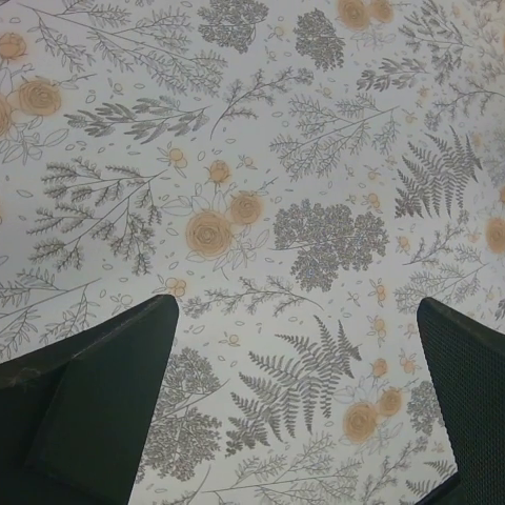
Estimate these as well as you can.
[request] How far would the fingers have to move in a straight line to touch the fern-patterned cloth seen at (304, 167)?
[reply] 27.0 centimetres
